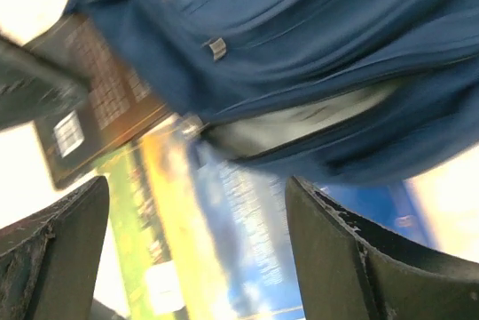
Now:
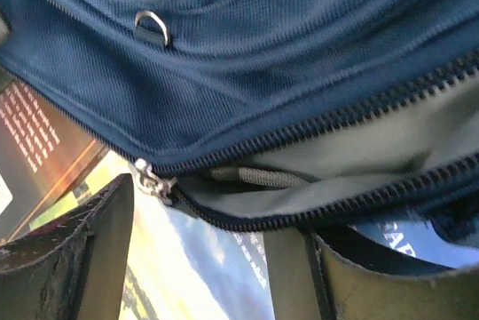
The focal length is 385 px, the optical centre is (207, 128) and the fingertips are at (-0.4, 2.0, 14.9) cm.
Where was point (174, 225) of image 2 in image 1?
[191, 175]
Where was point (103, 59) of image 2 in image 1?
[176, 60]
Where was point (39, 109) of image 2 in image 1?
[116, 87]
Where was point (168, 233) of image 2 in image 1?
[186, 180]
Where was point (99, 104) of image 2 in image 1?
[168, 83]
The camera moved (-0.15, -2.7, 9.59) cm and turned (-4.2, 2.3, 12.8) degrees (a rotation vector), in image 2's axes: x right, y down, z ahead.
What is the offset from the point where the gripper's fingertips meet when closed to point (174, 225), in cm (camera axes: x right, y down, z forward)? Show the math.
Match in image 1: (191, 175)
Lens distortion: small
Without the rotation = (191, 175) rotated by (4.2, -2.3, -12.8) degrees = (183, 151)
Shift in y = 151 - 225 = -74 px
Pixels from centre = 151 - 128 = 23 px
Depth = (focal length · move down - pixels from centre · move ahead) / shift = (385 · (-2.7) - 23 · 9.59) / (-74) = (-1039.5 - 220.57) / (-74) = -1260.07 / (-74) = 17.0 cm
Right of the camera = (x - centre x) · depth / focal length = (174 - 207) · 17.0 / 385 = -1.5 cm
Down from the camera = (y - centre y) · depth / focal length = (225 - 128) · 17.0 / 385 = 4.3 cm
From the fingertips = (right, down, depth) - fingertips = (-1.5, 4.3, 17.0) - (-0.4, 2.0, 14.9) = (-1.1, 2.3, 2.1) cm
Between the fingers? no
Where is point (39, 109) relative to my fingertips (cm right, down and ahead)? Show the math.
Match in image 1: (116, 87)
Lens distortion: small
Without the rotation = (116, 87) rotated by (4.2, -2.3, -12.8) degrees = (89, 81)
Shift in x = 89 - 39 = 50 px
Pixels from centre = 89 - 207 = -118 px
Depth = (focal length · move right - pixels from centre · move ahead) / shift = (385 · (-0.15) - (-118) · 9.59) / 50 = (-57.75 - (-1131.62)) / 50 = 1073.87 / 50 = 21.5 cm
Right of the camera = (x - centre x) · depth / focal length = (39 - 207) · 21.5 / 385 = -9.4 cm
Down from the camera = (y - centre y) · depth / focal length = (109 - 128) · 21.5 / 385 = -1.1 cm
From the fingertips = (right, down, depth) - fingertips = (-9.4, -1.1, 21.5) - (-0.4, 2.0, 14.9) = (-9.0, -3.1, 6.6) cm
Between the fingers? no
